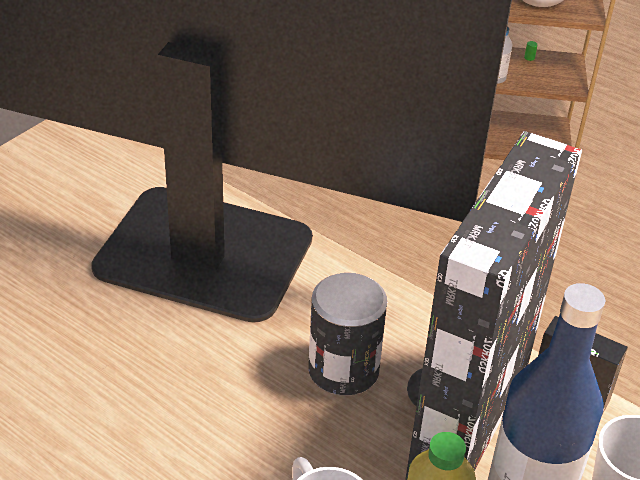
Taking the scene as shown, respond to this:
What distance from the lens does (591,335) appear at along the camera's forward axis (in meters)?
0.825

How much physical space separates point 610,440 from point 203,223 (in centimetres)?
48.4

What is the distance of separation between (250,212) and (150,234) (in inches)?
4.81

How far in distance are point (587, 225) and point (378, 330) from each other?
171.9 cm

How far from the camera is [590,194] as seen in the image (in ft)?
9.105

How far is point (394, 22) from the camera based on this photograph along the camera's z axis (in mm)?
995

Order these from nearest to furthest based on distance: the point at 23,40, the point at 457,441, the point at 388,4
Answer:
the point at 457,441 → the point at 388,4 → the point at 23,40

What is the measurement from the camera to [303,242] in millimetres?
1282

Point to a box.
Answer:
(492, 295)

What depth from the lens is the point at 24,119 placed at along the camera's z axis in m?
1.424

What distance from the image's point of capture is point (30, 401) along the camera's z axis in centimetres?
110.4

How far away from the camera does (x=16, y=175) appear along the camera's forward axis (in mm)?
1367

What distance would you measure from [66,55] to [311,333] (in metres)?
0.385

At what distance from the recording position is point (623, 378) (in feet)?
7.617

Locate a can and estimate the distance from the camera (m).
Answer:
(346, 333), 1.060 m

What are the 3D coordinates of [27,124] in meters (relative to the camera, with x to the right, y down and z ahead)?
(-0.379, -0.150, 1.432)

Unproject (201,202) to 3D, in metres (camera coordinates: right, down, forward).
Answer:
(-0.127, -0.040, 1.181)

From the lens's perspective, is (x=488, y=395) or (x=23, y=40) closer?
(x=488, y=395)

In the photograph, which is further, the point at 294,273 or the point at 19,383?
the point at 294,273
